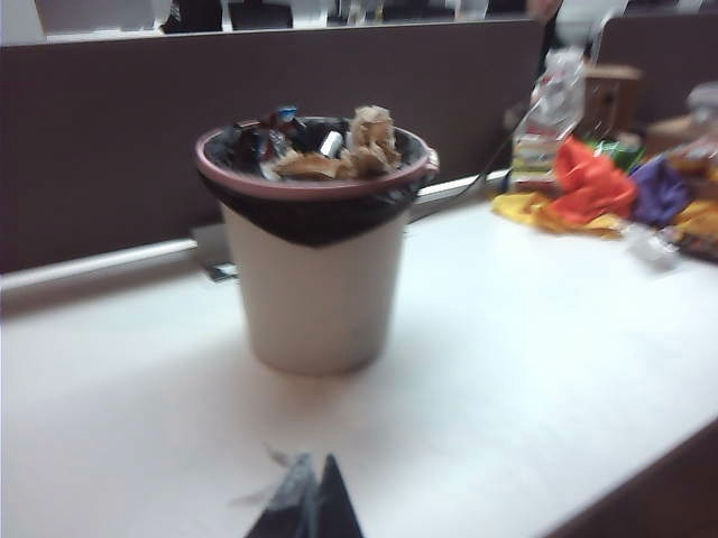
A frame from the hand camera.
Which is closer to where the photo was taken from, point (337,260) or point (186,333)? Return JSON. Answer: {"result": "point (337,260)"}
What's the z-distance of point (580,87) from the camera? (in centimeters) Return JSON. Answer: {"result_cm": 105.7}
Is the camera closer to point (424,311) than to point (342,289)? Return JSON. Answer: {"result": false}
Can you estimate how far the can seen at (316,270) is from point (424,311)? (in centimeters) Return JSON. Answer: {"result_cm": 26.3}
